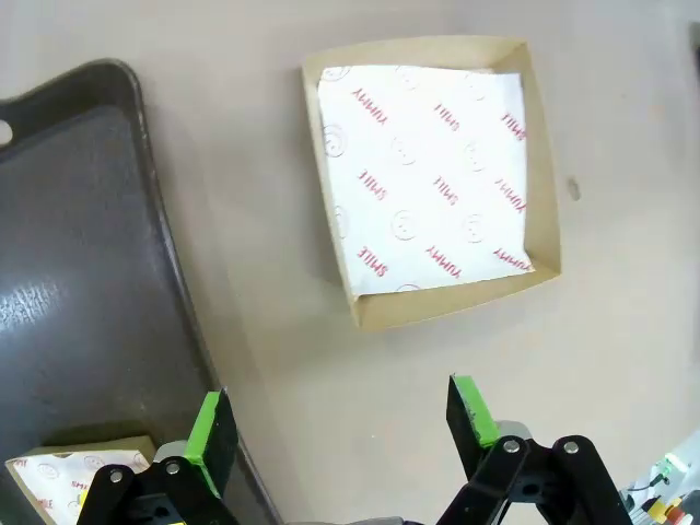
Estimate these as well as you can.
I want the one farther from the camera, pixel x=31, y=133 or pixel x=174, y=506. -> Pixel x=31, y=133.
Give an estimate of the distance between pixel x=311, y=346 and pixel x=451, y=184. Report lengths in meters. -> 0.127 m.
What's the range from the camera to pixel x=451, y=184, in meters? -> 0.226 m.
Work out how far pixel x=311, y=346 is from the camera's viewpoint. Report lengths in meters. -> 0.233 m.
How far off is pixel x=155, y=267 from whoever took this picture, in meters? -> 0.206 m.
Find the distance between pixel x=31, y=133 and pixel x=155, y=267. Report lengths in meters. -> 0.123 m.
